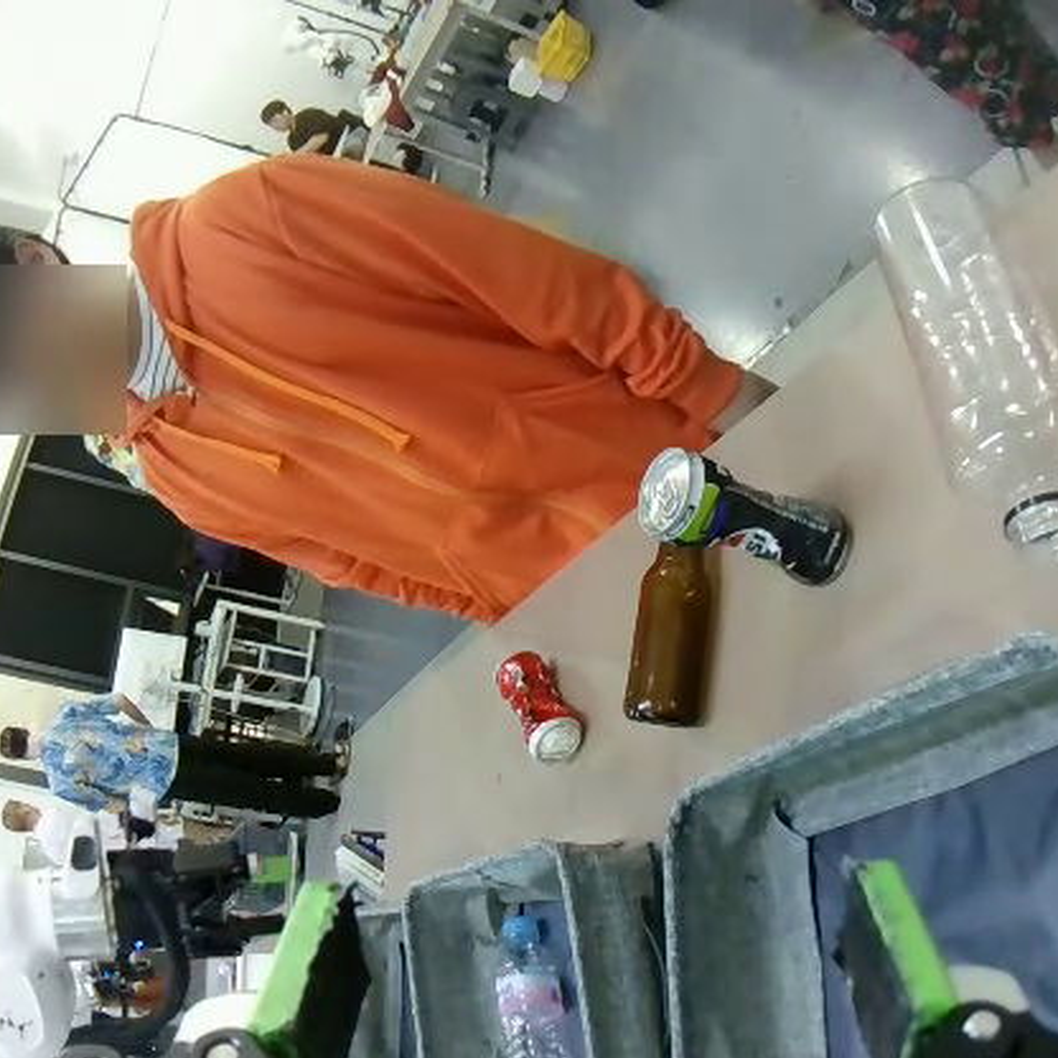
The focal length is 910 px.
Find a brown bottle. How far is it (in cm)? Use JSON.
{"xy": [675, 591], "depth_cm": 67.5}
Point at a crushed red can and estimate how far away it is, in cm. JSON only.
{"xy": [550, 726], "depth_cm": 81.3}
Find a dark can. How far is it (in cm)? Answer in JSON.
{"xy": [693, 502], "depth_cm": 51.8}
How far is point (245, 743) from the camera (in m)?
4.86
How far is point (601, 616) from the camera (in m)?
0.84
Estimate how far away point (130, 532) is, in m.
6.00
